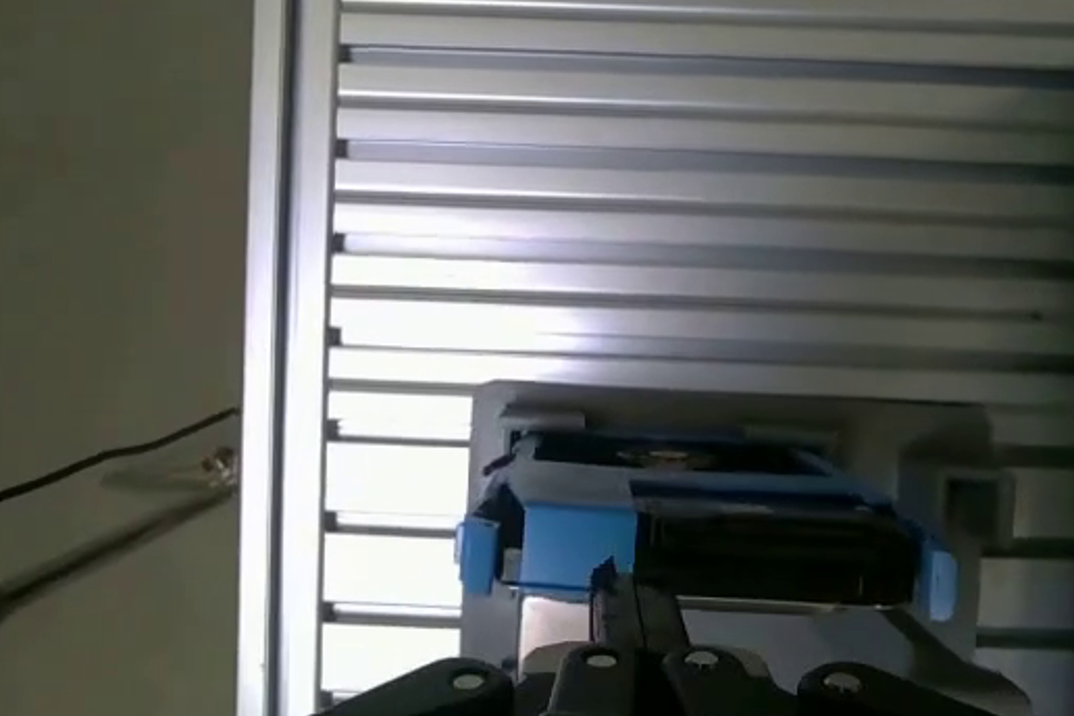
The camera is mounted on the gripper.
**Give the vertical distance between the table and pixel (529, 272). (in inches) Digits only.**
0.0

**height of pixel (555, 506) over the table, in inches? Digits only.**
6.1

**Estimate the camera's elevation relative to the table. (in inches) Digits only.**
13.7

